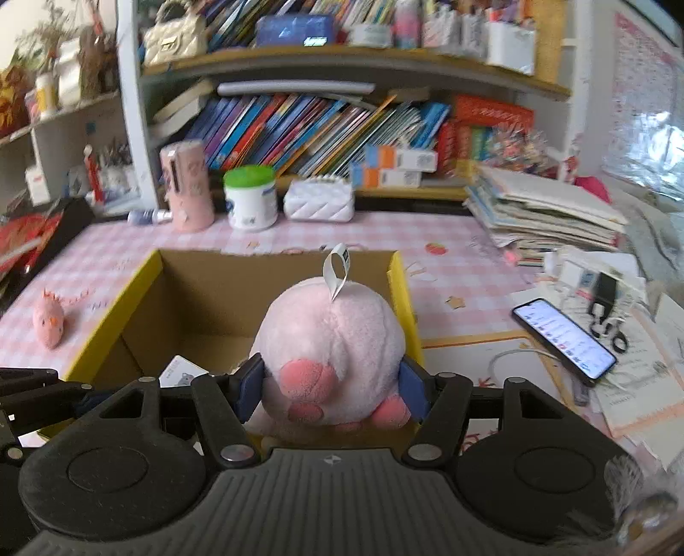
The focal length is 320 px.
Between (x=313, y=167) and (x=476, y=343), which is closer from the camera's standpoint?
(x=476, y=343)

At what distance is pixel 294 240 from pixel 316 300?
0.43 m

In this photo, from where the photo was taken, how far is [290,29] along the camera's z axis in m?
0.47

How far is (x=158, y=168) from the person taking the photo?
609mm

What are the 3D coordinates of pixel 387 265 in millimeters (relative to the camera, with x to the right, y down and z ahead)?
(52, -18, 293)

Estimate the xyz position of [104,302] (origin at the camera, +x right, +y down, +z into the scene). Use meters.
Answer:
(-0.350, 0.027, 0.404)

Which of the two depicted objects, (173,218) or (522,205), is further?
(173,218)

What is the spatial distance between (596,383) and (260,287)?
0.39 meters

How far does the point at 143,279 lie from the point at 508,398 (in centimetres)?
29.9

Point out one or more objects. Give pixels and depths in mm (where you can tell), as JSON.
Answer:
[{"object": "small plush", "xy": [48, 322]}, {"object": "phone", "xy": [564, 337], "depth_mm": 325}, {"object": "bookshelf", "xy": [320, 123], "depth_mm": 613}, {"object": "plush toy", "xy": [332, 342], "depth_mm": 117}, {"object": "open cardboard box", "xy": [187, 300], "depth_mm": 326}, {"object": "jar", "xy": [251, 199], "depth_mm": 528}]

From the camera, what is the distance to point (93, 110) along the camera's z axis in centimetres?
70.4

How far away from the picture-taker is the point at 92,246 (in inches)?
21.44

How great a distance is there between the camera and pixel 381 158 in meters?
0.61

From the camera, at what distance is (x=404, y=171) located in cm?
62.6

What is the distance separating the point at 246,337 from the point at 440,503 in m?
0.34

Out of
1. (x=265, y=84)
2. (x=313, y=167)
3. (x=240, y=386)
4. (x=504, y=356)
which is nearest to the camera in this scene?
(x=240, y=386)

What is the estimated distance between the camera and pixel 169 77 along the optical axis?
0.53 meters

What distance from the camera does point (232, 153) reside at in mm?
641
